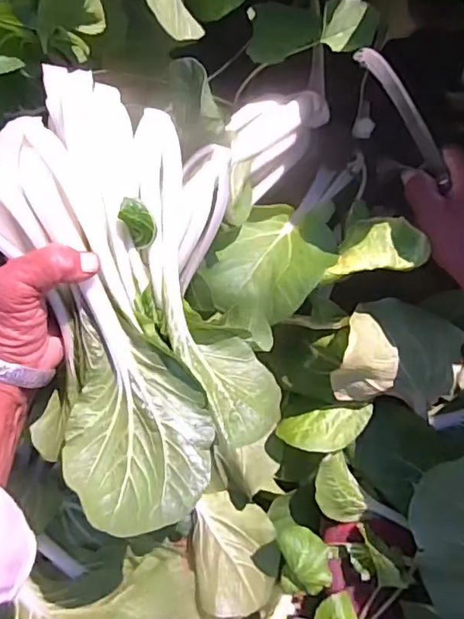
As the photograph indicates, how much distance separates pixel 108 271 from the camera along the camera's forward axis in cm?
30.6

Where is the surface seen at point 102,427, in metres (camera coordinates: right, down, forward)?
(-0.076, 0.068, 0.317)

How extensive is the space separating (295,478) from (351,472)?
5.0cm

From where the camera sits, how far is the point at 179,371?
31.3 cm

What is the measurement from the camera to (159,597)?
0.42m

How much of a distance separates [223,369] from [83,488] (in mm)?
109

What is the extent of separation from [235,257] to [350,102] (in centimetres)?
18.6

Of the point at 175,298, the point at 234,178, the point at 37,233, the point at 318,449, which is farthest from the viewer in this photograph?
the point at 318,449

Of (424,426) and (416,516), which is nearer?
(416,516)

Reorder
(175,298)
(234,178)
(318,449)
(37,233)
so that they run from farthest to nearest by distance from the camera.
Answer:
(318,449)
(234,178)
(175,298)
(37,233)

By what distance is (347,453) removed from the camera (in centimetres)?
47.5

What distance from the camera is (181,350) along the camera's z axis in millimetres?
325

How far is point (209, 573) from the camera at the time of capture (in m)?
0.47

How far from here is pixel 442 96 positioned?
0.47 m

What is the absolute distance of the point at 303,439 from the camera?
0.44 meters

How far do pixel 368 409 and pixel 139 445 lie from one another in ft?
0.70

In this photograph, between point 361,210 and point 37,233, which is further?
point 361,210

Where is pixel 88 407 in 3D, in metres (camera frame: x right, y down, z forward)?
(-0.085, 0.057, 0.320)

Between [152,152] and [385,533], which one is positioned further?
[385,533]

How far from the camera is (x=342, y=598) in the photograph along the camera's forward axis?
1.417 ft

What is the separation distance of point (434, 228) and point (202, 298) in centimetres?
16.7

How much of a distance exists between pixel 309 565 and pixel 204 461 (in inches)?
6.89

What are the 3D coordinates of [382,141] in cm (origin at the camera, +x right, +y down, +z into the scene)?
(13.1, -14.7, 47.0)
